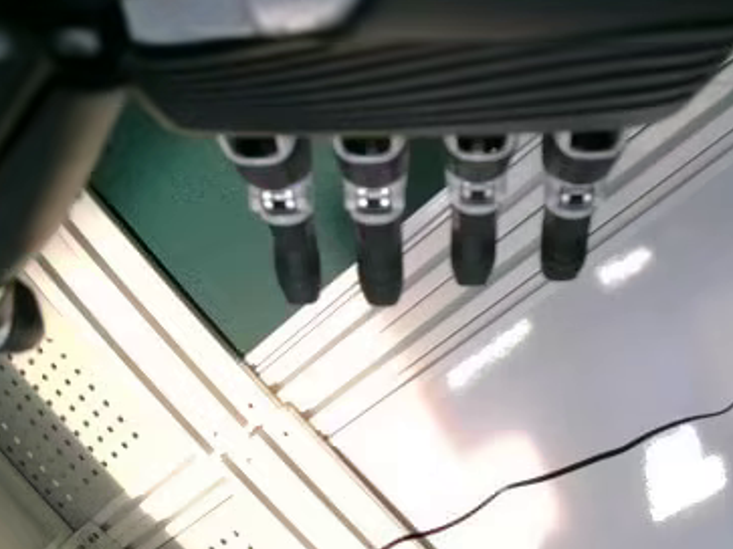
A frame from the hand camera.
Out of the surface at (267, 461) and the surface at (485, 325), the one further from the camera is the surface at (267, 461).
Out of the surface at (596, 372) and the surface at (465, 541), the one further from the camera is the surface at (465, 541).
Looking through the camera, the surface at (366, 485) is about 72.6 cm away.
